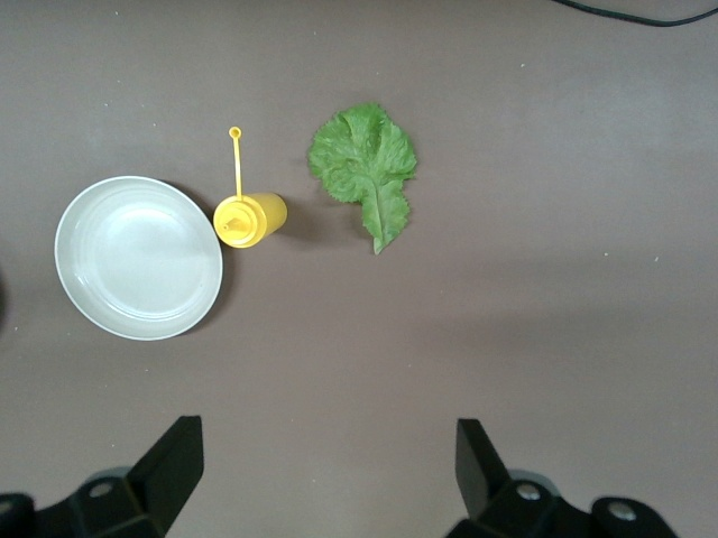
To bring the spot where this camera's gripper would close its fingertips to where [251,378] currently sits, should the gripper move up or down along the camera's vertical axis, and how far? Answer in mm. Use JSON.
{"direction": "down", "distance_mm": 81}

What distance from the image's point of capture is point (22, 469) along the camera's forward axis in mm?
592

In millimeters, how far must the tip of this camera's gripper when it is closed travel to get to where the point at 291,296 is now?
391

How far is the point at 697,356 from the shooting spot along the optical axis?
1.852ft

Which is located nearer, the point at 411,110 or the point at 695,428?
the point at 411,110

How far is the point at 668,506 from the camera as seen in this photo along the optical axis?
0.608 metres

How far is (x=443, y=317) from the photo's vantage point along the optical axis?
0.552 metres

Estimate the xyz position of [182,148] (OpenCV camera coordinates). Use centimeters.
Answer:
(-21.2, -14.5, 51.0)

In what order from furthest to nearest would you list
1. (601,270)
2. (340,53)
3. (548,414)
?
(548,414) > (601,270) > (340,53)

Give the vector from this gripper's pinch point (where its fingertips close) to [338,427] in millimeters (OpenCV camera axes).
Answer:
(-21, 151, 418)

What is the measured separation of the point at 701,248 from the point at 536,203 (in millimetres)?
219

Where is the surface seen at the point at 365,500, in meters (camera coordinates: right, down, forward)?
(0.005, 0.322, 0.604)

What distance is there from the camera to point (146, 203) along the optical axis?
0.514 metres

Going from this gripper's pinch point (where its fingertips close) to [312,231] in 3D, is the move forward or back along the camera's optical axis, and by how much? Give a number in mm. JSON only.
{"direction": "forward", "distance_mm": 366}

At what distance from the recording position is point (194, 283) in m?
0.534

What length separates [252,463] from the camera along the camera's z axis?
59.2 centimetres

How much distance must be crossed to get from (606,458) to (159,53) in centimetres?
76.8

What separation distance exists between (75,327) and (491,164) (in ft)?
1.840

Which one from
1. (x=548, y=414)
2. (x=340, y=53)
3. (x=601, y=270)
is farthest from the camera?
(x=548, y=414)

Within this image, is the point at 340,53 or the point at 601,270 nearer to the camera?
the point at 340,53

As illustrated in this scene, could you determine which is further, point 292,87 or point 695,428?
point 695,428

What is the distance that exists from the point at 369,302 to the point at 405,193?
14.1 centimetres

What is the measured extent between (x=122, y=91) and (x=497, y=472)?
0.559 meters

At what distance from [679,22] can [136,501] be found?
0.655 meters

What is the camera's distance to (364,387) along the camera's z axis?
571 mm

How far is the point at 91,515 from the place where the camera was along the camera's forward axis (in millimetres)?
97

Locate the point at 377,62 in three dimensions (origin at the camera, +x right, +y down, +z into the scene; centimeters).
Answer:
(1.8, -23.8, 49.3)
